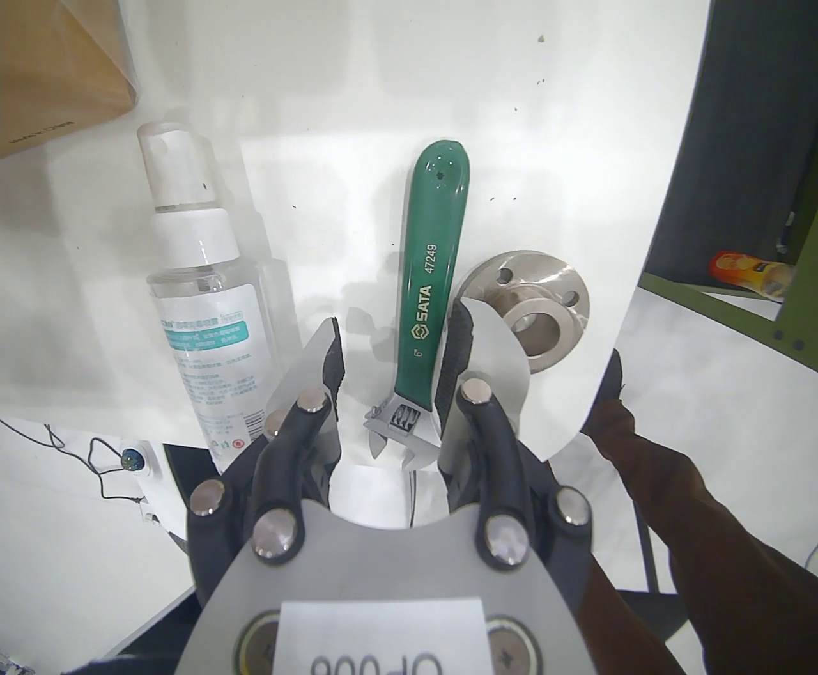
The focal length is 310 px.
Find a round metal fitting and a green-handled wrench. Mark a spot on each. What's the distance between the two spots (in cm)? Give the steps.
Round metal fitting: pixel (538, 294), depth ≈ 11.3 cm
Green-handled wrench: pixel (438, 190), depth ≈ 11.1 cm
Offset across the image ≈ 5.3 cm
Depth offset = 11.3 − 11.1 = 0.2 cm
Distance = √(offset across the image² + depth offset²) = √(5.3² + 0.2²) = 5.3 cm
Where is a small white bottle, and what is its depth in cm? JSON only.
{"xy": [208, 296], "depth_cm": 10.6}
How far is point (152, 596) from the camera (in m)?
1.290
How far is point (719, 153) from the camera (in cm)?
50.2
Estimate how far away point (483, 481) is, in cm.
6.8
